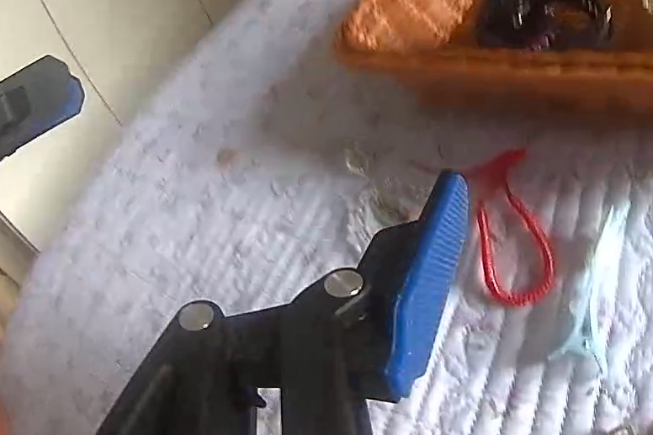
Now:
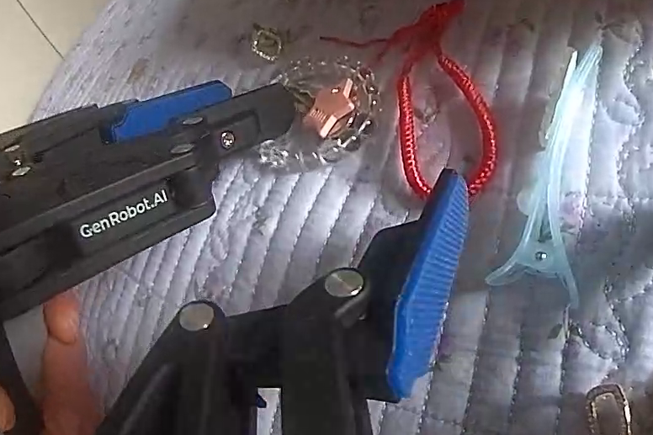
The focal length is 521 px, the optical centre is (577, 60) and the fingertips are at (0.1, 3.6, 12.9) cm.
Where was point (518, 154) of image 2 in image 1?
[568, 272]
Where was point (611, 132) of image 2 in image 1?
[633, 261]
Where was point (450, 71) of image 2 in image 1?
[517, 207]
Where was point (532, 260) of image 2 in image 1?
[578, 346]
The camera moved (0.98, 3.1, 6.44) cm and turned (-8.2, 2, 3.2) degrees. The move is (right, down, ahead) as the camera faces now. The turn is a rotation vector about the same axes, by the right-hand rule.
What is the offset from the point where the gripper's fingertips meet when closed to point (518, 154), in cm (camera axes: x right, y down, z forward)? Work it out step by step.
Same point in image 1: (568, 272)
Lens distortion: small
Corrected for the turn = (568, 272) rotated by (8.2, -2, -3.2) degrees = (560, 190)
Disparity in x = 560 - 518 = 42 px
Pixels from centre = 560 - 577 = -17 px
Depth = (focal length * move right - pixels from centre * move ahead) / disparity = (521 * 0.98 - (-17) * 6.44) / 42 = (510.58 - (-109.48)) / 42 = 620.06 / 42 = 14.8 cm
Right of the camera = (x - centre x) * depth / focal length = (518 - 577) * 14.8 / 521 = -1.7 cm
Down from the camera = (y - centre y) * depth / focal length = (154 - 60) * 14.8 / 521 = 2.7 cm
From the fingertips = (right, down, depth) - fingertips = (-1.7, 2.7, 14.8) - (0.1, 3.6, 12.9) = (-1.8, -0.9, 1.9) cm
Would closing now pinch that exact spot? no
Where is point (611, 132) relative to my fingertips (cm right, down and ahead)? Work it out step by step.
Same point in image 1: (633, 261)
Lens distortion: too large to triangulate
Estimated depth: about 14.7 cm
Right of the camera = (x - centre x) * depth / focal length = (611 - 577) * 14.7 / 521 = 1.0 cm
Down from the camera = (y - centre y) * depth / focal length = (132 - 60) * 14.7 / 521 = 2.0 cm
From the fingertips = (right, down, depth) - fingertips = (1.0, 2.0, 14.7) - (0.1, 3.6, 12.9) = (0.9, -1.6, 1.8) cm
Would closing now pinch that exact spot? no
